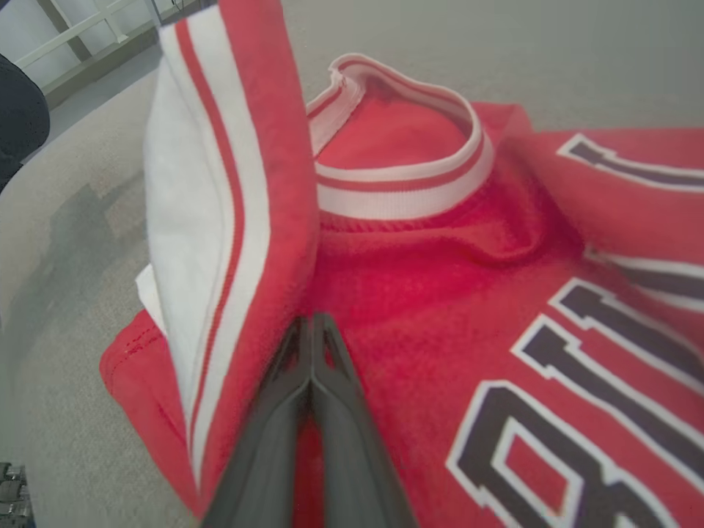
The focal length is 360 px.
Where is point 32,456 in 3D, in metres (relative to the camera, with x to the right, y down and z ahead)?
(-0.136, 0.083, 0.134)

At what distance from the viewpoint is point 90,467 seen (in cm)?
12.7

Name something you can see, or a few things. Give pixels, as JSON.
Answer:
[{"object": "red cloth", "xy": [423, 292]}]

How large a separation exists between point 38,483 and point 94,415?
32 mm

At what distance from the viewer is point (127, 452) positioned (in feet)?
0.42

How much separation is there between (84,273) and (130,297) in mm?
52

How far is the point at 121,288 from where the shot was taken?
0.594ft

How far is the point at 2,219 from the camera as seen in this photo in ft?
0.88

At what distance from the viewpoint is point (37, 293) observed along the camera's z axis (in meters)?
0.20

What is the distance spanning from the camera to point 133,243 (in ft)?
0.66

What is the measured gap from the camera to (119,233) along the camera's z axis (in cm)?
21.1

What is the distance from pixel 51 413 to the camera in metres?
0.15

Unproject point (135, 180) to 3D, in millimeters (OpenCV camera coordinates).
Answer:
(-158, -62, 245)
